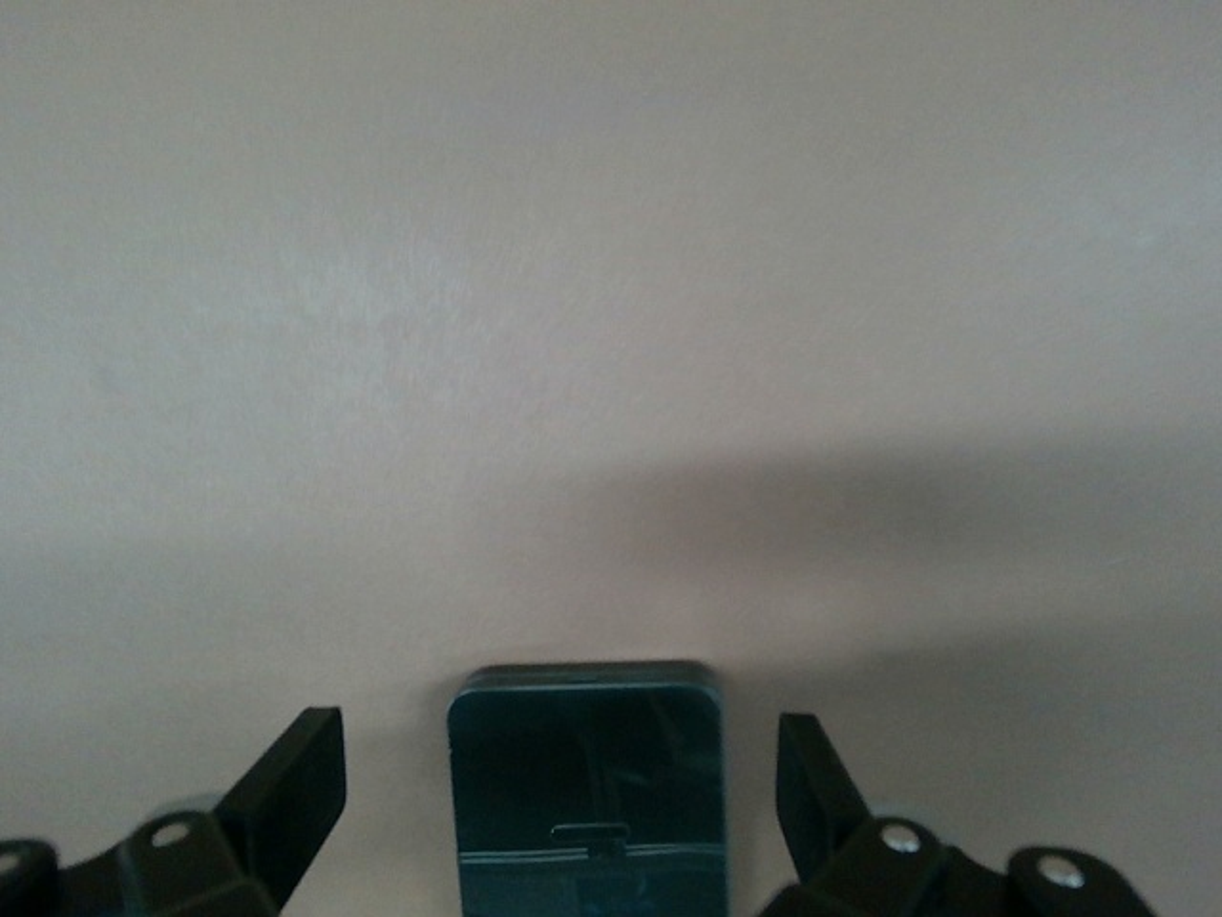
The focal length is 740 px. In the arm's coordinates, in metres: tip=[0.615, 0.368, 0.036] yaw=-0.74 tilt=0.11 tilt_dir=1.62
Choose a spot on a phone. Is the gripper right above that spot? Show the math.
Phone: at (587, 778)
Where the gripper would land: (579, 693)
Gap right in the picture ≈ 0.002 m
Gap up in the picture ≈ -0.023 m
Picture right, in the arm's axes = (cos(yaw), sin(yaw)) = (cos(-0.74), sin(-0.74)) = (0.738, -0.674)
Picture up, in the arm's axes = (-sin(yaw), cos(yaw)) = (0.674, 0.738)
Move = gap right × picture right + gap up × picture up = 0.002 × (0.738, -0.674) + (-0.023) × (0.674, 0.738) = (-0.014, -0.018) m
Target = tip + move = (0.615, 0.368) + (-0.014, -0.018) = (0.601, 0.350) m
Distance to move = √((-0.014)² + (-0.018)²) = 0.023 m
Lined up (within 0.02 m)? 0.023 ≥ 0.02, so no
